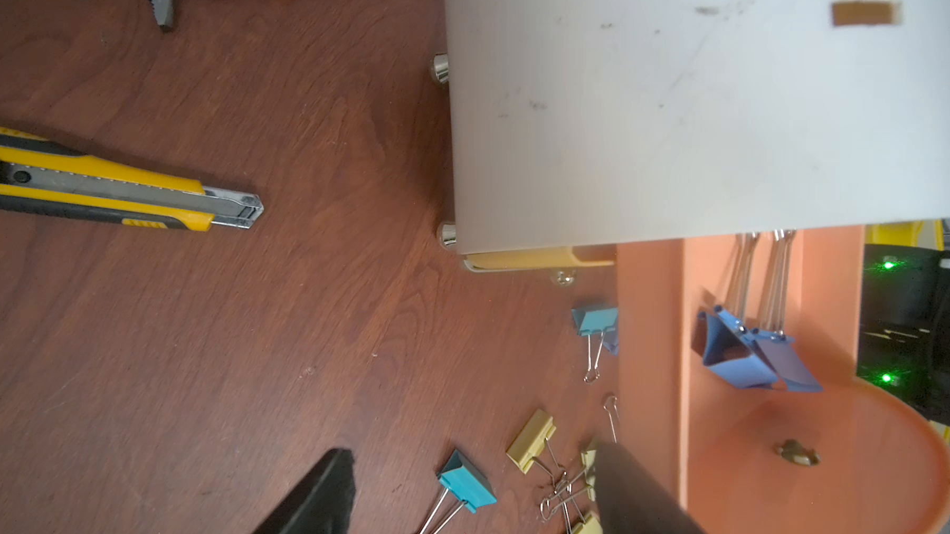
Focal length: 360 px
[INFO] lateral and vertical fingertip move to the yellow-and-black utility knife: Left: 7.5 inches and up: 1.0 inches.
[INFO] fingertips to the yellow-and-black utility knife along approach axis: 4.7 inches.
